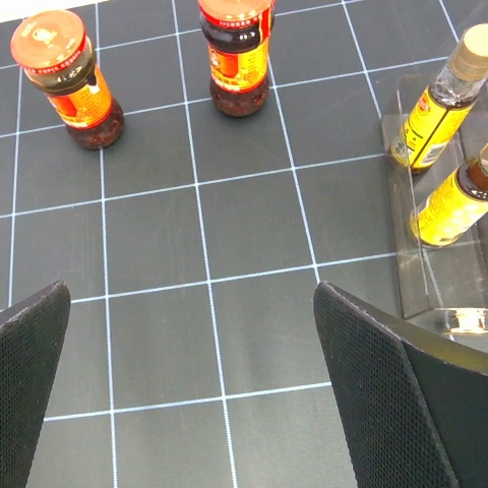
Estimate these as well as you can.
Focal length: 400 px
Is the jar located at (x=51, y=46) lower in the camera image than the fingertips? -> no
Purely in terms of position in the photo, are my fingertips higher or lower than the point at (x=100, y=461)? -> higher
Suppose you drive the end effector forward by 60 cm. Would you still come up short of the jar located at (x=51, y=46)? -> no
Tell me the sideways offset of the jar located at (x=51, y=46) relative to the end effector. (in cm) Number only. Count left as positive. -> 12.2
